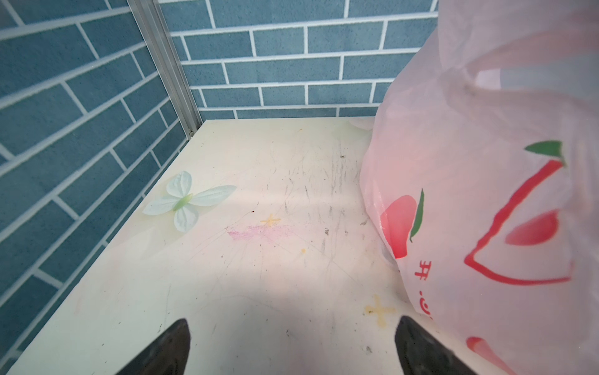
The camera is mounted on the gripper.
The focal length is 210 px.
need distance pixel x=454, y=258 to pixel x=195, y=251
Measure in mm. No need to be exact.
228 millimetres

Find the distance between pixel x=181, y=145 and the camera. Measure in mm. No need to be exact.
451 millimetres

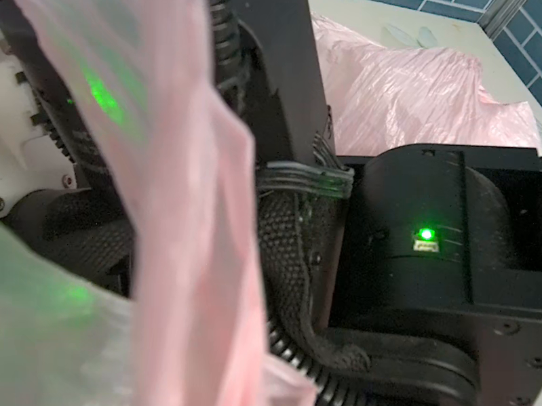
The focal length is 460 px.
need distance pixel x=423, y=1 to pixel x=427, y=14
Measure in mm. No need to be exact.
37 millimetres

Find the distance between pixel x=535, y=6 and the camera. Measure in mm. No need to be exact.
781 millimetres

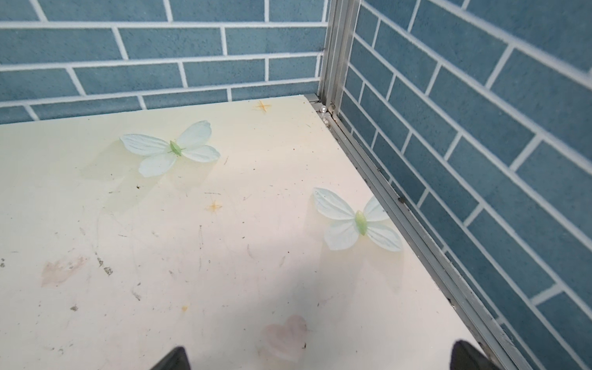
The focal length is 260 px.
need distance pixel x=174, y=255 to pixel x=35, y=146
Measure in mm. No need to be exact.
225 millimetres

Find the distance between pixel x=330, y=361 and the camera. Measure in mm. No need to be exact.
199 millimetres

